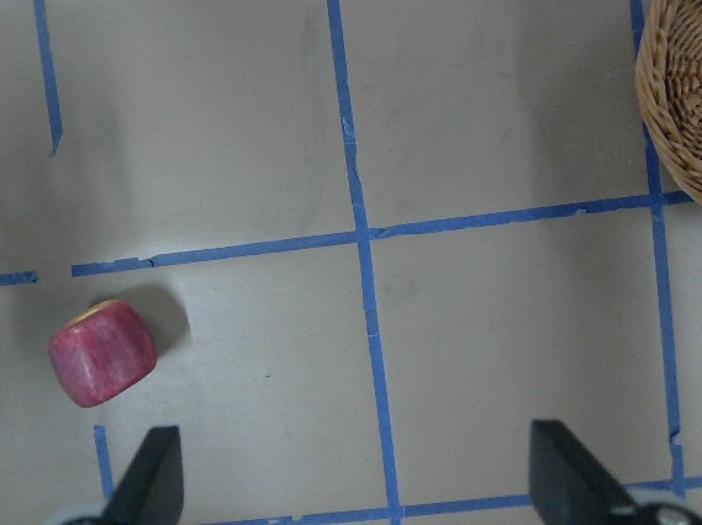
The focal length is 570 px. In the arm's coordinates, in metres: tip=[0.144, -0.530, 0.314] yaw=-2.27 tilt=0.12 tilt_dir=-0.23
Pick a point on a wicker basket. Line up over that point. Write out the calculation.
Wicker basket: at (681, 78)
Where the gripper would land: (347, 297)
Error right in the picture ~ 0.262 m
Error up in the picture ~ 0.168 m
Picture right, in the arm's axes = (cos(yaw), sin(yaw)) = (cos(-2.27), sin(-2.27)) = (-0.644, -0.765)
Picture up, in the arm's axes = (-sin(yaw), cos(yaw)) = (0.765, -0.644)
Move = error right * picture right + error up * picture up = 0.262 * (-0.644, -0.765) + 0.168 * (0.765, -0.644) = (-0.040, -0.309) m
Goal = tip + move = (0.144, -0.530) + (-0.040, -0.309) = (0.104, -0.839) m
Distance to move = sqrt((-0.040)**2 + (-0.309)**2) = 0.312 m
Lined up before moving (within 0.02 m)? 0.312 >= 0.02, so no
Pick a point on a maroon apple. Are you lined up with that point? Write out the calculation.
Maroon apple: at (103, 351)
Where the gripper would land: (347, 297)
Error right in the picture ~ -0.185 m
Error up in the picture ~ -0.033 m
Picture right, in the arm's axes = (cos(yaw), sin(yaw)) = (cos(-2.27), sin(-2.27)) = (-0.644, -0.765)
Picture up, in the arm's axes = (-sin(yaw), cos(yaw)) = (0.765, -0.644)
Move = error right * picture right + error up * picture up = -0.185 * (-0.644, -0.765) + (-0.033) * (0.765, -0.644) = (0.094, 0.163) m
Goal = tip + move = (0.144, -0.530) + (0.094, 0.163) = (0.238, -0.367) m
Distance to move = sqrt(0.094**2 + 0.163**2) = 0.188 m
Lined up (within 0.02 m)? 0.188 >= 0.02, so no
